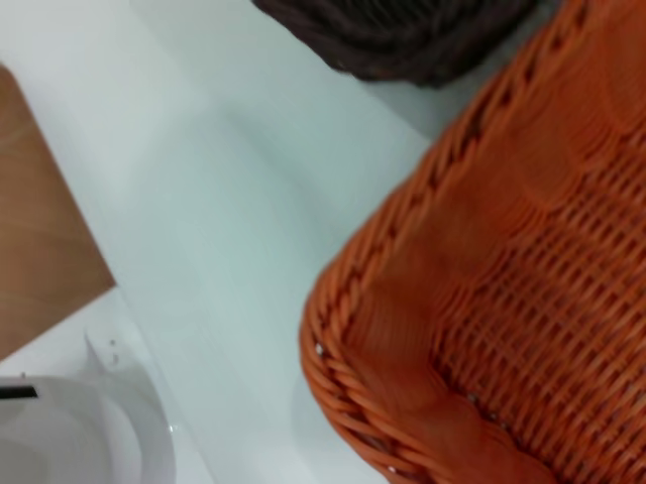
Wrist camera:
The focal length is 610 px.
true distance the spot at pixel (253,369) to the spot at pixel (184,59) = 6.6 in
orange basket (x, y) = (525,304)
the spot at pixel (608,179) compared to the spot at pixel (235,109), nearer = the spot at pixel (608,179)
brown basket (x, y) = (404,41)
